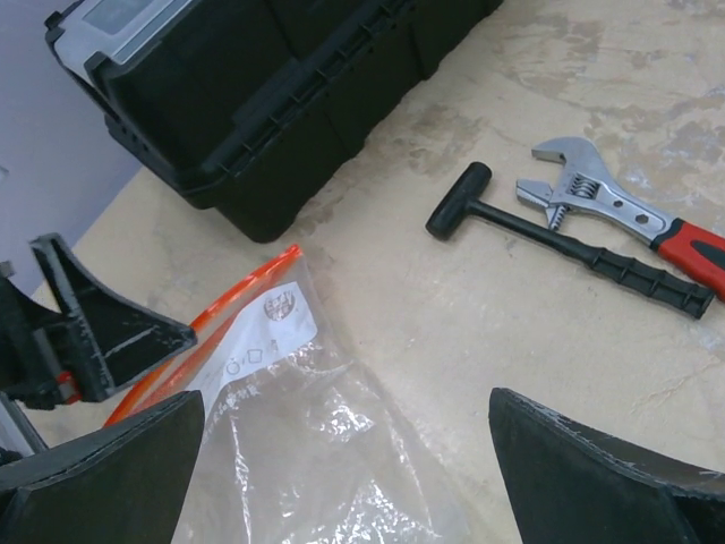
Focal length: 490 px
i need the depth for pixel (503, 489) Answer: It's 313 millimeters away.
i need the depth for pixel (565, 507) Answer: It's 94 millimeters away.
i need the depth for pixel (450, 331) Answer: It's 377 millimeters away.
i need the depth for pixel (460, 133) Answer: It's 472 millimeters away.
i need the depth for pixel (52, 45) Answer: It's 387 millimeters away.
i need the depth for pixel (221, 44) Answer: It's 351 millimeters away.
